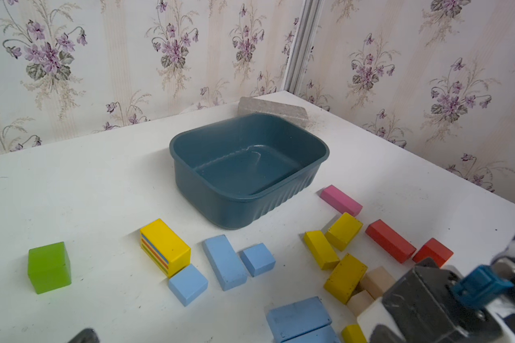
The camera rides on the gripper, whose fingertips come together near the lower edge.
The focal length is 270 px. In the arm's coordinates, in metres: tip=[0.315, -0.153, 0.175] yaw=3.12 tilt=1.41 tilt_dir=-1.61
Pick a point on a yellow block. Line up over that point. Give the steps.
Yellow block: at (163, 246)
Spot straight below the gripper: below the image
Offset right in the image: about -0.062 m
Offset up in the image: about 0.154 m
Image right, in the arm's axes = (cos(yaw), sin(yaw)) = (cos(3.12), sin(3.12)) = (-1.000, 0.022)
Image up, in the arm's axes = (-sin(yaw), cos(yaw)) = (-0.022, -1.000)
Move = offset right * image right + offset up * image up = -0.062 * (-1.000, 0.022) + 0.154 * (-0.022, -1.000) = (0.059, -0.155) m
Goal = tip + move = (0.315, -0.153) + (0.059, -0.155) = (0.374, -0.308) m
Length of the move = sqrt(0.059^2 + (-0.155)^2) = 0.166 m
Lined up before the move (within 0.02 m)? 0.166 >= 0.02, so no
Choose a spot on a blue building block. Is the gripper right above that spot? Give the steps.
Blue building block: at (230, 273)
Spot straight below the gripper: below the image
Offset right in the image: about 0.013 m
Offset up in the image: about 0.141 m
Image right, in the arm's axes = (cos(yaw), sin(yaw)) = (cos(3.12), sin(3.12)) = (-1.000, 0.022)
Image up, in the arm's axes = (-sin(yaw), cos(yaw)) = (-0.022, -1.000)
Move = offset right * image right + offset up * image up = 0.013 * (-1.000, 0.022) + 0.141 * (-0.022, -1.000) = (-0.016, -0.141) m
Goal = tip + move = (0.315, -0.153) + (-0.016, -0.141) = (0.299, -0.294) m
Length of the move = sqrt((-0.016)^2 + (-0.141)^2) = 0.142 m
Lined up (within 0.02 m)? 0.142 >= 0.02, so no
